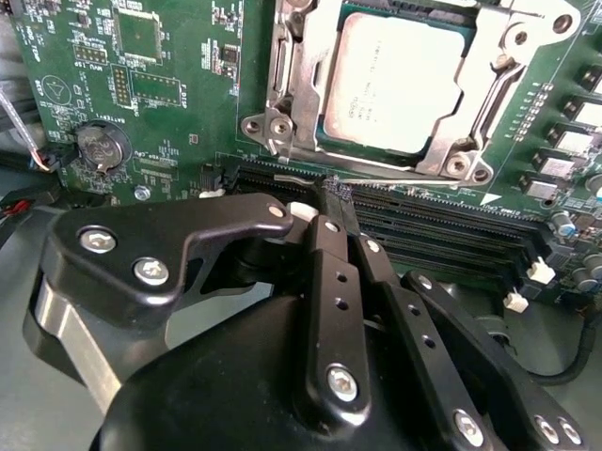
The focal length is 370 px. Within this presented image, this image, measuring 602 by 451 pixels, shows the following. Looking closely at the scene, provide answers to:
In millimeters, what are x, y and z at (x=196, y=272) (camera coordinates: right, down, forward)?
(-27, 13, 95)

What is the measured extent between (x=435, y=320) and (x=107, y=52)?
0.15m

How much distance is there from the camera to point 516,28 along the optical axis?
11.1 cm

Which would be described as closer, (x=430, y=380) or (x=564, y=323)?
(x=430, y=380)

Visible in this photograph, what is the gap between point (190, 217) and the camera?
3.59 inches

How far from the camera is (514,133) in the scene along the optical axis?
13.7 cm

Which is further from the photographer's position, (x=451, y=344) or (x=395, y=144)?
(x=395, y=144)

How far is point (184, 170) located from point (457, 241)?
5.07 inches

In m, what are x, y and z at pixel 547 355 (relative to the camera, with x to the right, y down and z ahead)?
(0.113, 0.061, 0.168)

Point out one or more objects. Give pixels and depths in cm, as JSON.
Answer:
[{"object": "cpu cover", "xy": [484, 103], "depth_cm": 12.7}]

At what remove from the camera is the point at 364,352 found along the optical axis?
0.235 feet

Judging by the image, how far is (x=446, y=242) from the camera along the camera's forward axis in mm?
172

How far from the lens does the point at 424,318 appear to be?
9.4 centimetres

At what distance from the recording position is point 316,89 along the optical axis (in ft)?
0.43

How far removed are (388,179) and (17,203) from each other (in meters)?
0.17

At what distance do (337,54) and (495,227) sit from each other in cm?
10.0

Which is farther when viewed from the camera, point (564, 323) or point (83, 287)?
point (564, 323)

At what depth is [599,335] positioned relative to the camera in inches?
7.09
